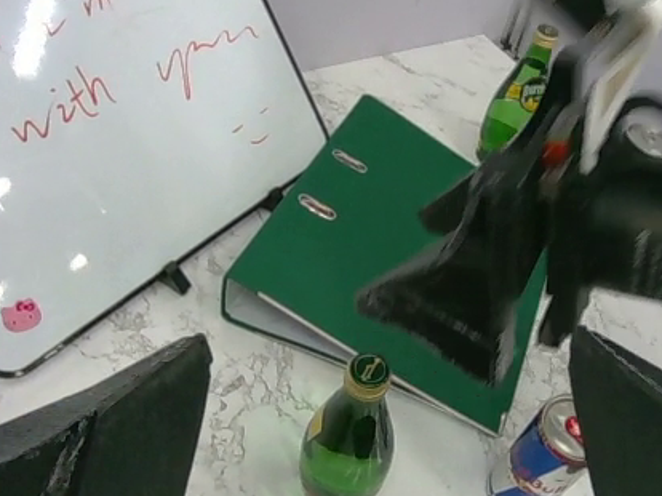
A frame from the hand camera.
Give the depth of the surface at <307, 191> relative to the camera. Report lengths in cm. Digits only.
63.0
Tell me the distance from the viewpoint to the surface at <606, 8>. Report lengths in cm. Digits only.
18.2
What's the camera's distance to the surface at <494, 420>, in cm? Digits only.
55.4
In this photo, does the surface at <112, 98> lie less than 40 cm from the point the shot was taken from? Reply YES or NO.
NO
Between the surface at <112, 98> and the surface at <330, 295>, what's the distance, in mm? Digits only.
260
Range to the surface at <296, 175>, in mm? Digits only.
710
